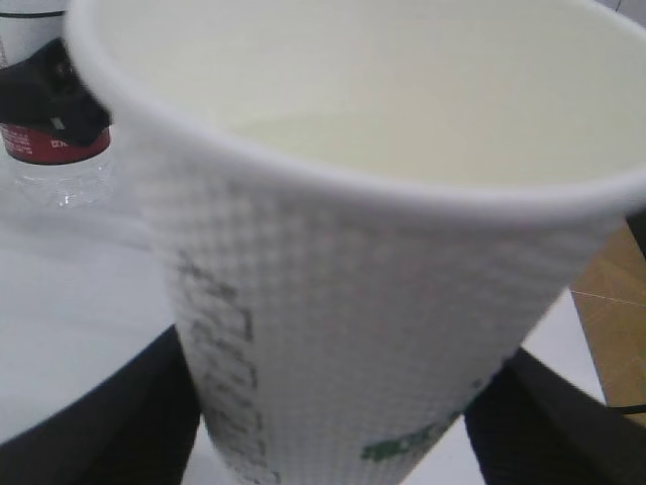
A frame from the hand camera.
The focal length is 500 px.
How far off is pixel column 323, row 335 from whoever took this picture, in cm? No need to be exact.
7
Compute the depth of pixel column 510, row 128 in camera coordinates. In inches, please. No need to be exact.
4
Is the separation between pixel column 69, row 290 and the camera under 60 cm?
yep
